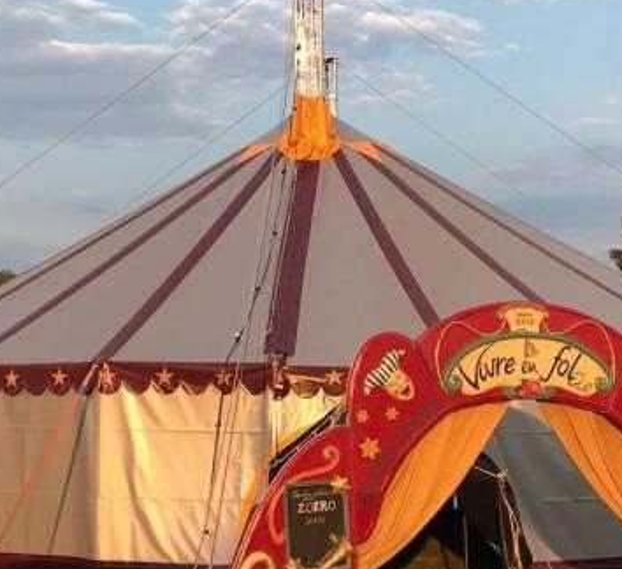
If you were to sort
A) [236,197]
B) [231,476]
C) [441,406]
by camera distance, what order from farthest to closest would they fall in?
[236,197] > [231,476] > [441,406]

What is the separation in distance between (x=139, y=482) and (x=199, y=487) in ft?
1.60

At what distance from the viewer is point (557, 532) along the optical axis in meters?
8.89

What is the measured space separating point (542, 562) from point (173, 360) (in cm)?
333

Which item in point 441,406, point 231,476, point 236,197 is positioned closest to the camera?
point 441,406

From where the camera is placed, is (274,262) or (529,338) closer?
(529,338)

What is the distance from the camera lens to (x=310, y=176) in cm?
1171

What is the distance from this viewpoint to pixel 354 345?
899 cm

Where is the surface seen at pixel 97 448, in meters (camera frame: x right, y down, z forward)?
(-1.71, 1.32, 9.02)

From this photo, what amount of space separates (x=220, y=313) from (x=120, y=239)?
2.56m

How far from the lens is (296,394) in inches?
342

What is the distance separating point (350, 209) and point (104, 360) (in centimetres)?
324

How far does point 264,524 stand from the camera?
5427 mm

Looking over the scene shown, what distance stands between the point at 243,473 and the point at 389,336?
11.6ft

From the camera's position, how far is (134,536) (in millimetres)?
8842

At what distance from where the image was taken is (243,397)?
8793mm

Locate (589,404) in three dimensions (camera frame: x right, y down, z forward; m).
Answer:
(1.45, 0.63, 5.83)

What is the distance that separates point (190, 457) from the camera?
888 centimetres

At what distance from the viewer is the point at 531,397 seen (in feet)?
18.9

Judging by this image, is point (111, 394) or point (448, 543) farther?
point (448, 543)

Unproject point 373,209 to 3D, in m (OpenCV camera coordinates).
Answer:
(0.61, -0.73, 11.15)

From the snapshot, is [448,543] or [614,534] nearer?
[614,534]

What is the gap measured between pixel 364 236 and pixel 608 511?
342 cm
